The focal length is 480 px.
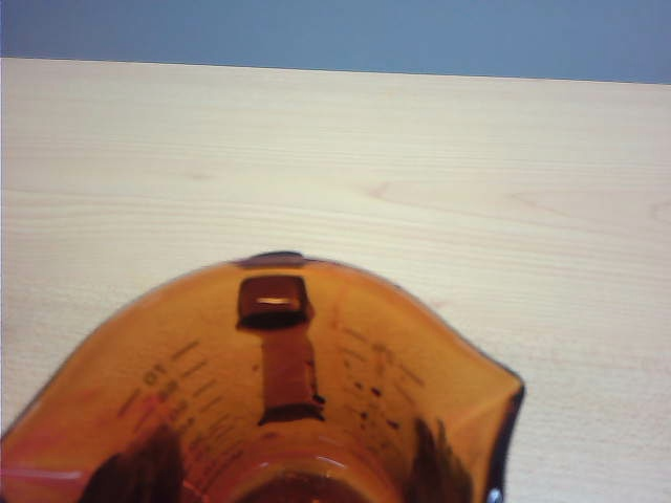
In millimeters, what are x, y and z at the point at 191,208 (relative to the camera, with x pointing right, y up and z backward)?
(-70, 20, -223)

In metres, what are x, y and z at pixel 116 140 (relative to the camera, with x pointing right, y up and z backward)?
(-0.133, 0.065, -0.283)

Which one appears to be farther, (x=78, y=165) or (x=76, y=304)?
(x=78, y=165)

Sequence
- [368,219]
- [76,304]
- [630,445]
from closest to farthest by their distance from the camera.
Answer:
[630,445] → [76,304] → [368,219]

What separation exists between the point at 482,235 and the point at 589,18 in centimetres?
24.6

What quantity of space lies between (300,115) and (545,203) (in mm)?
167

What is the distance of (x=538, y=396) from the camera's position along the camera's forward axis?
13.9cm

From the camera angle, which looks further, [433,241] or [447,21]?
[447,21]

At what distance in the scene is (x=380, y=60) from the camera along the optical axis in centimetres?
38.8

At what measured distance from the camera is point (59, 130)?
0.29 meters

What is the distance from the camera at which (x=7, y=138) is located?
0.29 m

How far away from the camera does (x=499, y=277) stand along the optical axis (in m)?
0.18

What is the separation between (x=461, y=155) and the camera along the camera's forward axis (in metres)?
0.27

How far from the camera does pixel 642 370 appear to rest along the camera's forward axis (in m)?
0.15

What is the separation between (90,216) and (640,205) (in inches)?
9.99

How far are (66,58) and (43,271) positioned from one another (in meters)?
0.33

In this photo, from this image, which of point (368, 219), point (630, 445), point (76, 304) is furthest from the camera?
point (368, 219)

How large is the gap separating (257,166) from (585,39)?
27.1 cm

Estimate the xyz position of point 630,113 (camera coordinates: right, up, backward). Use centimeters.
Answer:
(19.1, 9.0, -31.7)

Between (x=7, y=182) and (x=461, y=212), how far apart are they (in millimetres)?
227

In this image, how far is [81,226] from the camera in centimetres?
21.0

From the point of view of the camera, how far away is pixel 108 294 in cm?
17.5

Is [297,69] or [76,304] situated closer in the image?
[76,304]
